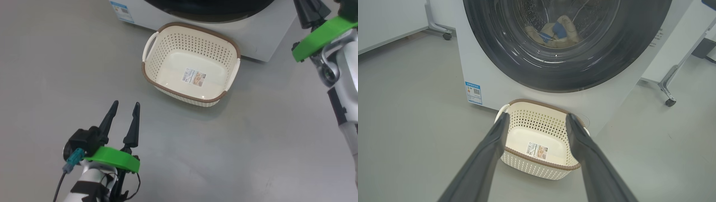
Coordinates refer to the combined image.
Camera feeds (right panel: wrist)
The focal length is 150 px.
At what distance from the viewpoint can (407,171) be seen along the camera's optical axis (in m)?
0.43

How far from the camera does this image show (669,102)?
0.96 metres

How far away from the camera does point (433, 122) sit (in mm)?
566

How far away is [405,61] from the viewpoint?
2.725 feet

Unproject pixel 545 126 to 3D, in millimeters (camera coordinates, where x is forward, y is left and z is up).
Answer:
(592, -36, -104)

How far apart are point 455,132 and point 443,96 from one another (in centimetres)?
22.5

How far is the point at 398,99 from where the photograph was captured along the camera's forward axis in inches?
24.34

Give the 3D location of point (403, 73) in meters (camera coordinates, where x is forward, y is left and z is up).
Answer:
(0.750, 0.712, 0.147)

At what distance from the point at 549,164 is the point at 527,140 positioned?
0.670 feet

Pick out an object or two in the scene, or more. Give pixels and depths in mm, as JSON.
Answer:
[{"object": "clothes", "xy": [559, 31], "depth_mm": 500}]

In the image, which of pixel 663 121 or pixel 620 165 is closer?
pixel 620 165

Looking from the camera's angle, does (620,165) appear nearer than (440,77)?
Yes

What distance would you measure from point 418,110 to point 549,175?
1.911ft

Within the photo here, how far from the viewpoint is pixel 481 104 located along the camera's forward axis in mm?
632

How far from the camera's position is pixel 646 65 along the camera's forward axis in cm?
38.0

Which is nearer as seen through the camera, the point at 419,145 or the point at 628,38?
the point at 628,38

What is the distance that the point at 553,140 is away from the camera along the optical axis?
1.954 feet

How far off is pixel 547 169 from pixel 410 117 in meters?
0.57
